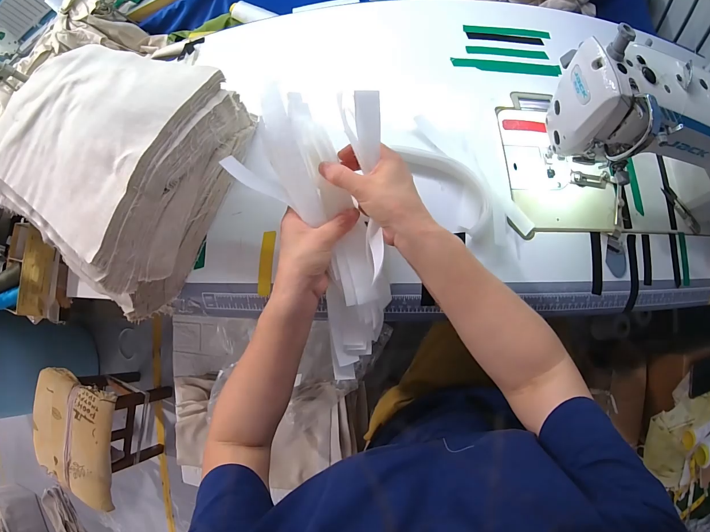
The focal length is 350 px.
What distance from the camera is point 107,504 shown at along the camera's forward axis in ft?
2.208

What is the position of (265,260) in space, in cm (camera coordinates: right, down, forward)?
(-11.5, -0.7, 44.7)

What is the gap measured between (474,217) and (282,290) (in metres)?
0.246

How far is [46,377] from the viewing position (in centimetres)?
69.0

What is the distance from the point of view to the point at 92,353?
116.7 centimetres

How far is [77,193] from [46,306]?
36.3cm

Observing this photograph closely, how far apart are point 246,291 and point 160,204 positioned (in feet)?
0.551

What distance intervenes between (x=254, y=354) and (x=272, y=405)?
0.209 ft

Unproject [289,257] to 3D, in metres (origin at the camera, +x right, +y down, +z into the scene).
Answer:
(-0.066, -0.008, 0.351)

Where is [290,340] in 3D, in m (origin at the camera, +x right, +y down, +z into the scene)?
(-0.065, 0.077, 0.354)

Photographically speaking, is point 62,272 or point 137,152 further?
point 62,272

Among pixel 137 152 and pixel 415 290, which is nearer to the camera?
pixel 137 152

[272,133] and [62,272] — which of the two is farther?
[62,272]

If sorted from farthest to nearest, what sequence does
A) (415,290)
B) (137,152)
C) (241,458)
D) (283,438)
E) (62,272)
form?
(283,438) → (62,272) → (415,290) → (241,458) → (137,152)

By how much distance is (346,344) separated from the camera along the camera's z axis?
0.405 m

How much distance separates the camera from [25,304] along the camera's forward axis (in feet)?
1.413

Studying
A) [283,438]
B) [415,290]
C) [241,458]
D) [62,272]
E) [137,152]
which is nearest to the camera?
[137,152]

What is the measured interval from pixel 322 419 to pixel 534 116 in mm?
665

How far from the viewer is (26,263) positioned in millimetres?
425

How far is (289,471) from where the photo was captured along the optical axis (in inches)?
26.00

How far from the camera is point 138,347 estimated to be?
3.940ft

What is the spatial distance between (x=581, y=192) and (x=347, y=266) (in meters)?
0.338

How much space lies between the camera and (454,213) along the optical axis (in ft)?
1.390
